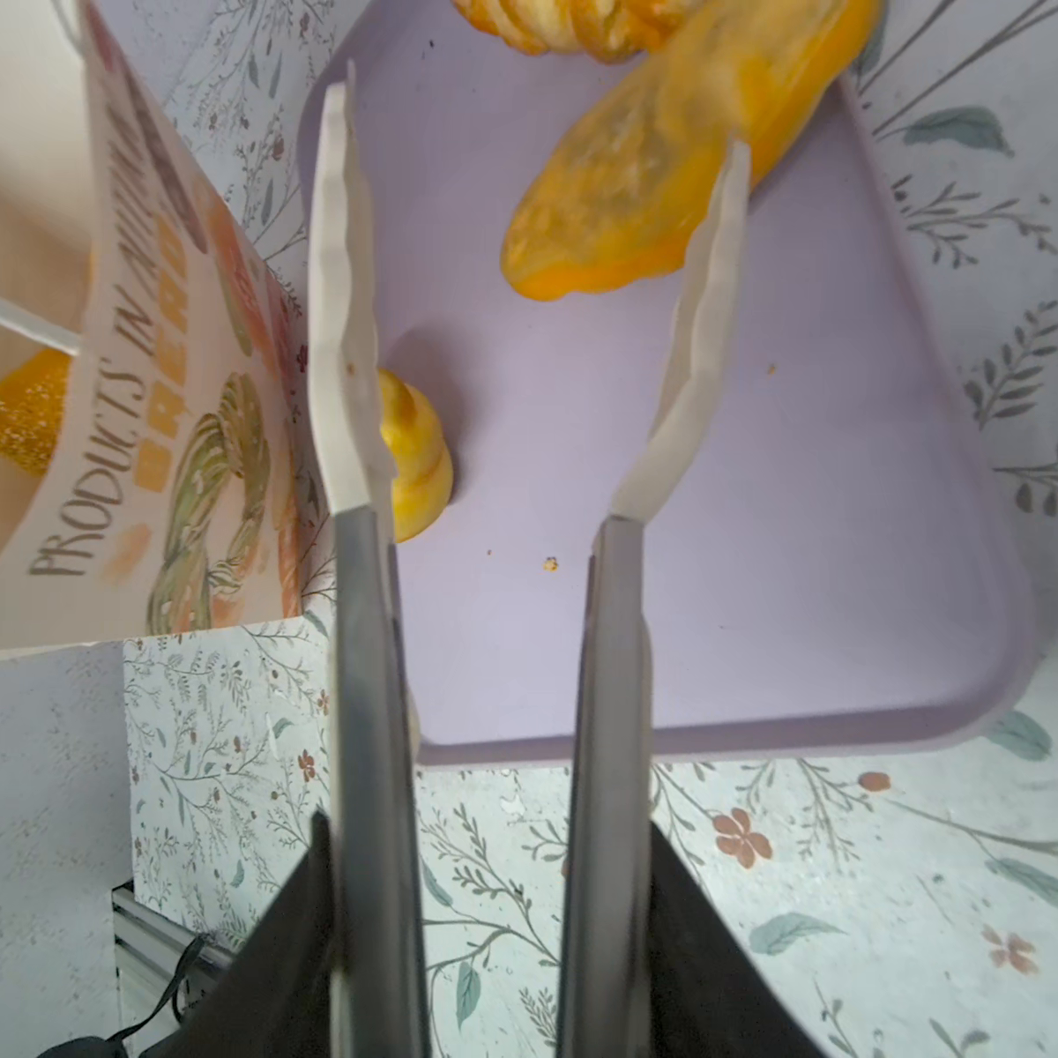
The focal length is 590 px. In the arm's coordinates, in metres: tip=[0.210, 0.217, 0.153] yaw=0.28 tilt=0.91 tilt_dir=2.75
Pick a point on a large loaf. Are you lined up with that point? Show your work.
Large loaf: pixel (650, 182)
Going straight down, the gripper lands at: (786, 696)
Offset right in the image ≈ -0.022 m
Offset up in the image ≈ 0.149 m
Image right, in the arm's axes = (cos(yaw), sin(yaw)) = (cos(0.28), sin(0.28)) = (0.961, 0.276)
Image up, in the arm's axes = (-sin(yaw), cos(yaw)) = (-0.276, 0.961)
Move = offset right × image right + offset up × image up = -0.022 × (0.961, 0.276) + 0.149 × (-0.276, 0.961) = (-0.062, 0.137) m
Target = tip + move = (0.210, 0.217) + (-0.062, 0.137) = (0.148, 0.354) m
Length of the move = √((-0.062)² + 0.137²) = 0.150 m
Lined up (within 0.02 m)? 0.150 ≥ 0.02, so no
